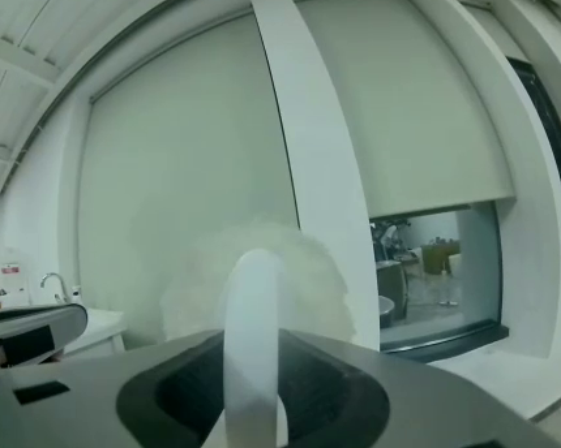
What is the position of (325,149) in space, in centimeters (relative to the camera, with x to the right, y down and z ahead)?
(14.7, -24.1, 61.5)

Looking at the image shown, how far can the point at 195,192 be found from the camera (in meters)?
0.840

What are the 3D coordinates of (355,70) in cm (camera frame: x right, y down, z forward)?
(34.9, -68.9, 74.7)

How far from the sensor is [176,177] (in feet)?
2.828

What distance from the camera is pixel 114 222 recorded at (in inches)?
36.03

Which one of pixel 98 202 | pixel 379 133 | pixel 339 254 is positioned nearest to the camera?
pixel 339 254

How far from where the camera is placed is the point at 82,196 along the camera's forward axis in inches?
37.07

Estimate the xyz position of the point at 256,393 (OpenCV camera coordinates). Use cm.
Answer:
(-1.0, 8.1, 7.6)

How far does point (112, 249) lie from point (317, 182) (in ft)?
3.734

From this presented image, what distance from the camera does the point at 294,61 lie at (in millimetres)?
664

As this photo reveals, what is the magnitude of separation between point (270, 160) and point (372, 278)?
581 millimetres

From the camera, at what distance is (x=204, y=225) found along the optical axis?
82.0cm

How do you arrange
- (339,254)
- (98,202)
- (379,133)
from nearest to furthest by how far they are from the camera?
(339,254)
(379,133)
(98,202)

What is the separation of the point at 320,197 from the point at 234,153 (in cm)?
45.3

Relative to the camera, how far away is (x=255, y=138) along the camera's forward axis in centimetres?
81.3

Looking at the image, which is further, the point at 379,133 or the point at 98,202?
the point at 98,202

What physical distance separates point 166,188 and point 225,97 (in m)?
0.536

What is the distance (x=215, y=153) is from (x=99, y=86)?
1191 mm

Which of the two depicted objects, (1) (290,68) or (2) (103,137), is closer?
(1) (290,68)

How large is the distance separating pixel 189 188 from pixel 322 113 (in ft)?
2.096

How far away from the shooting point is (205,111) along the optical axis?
86.7cm

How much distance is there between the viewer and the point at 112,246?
90.3cm
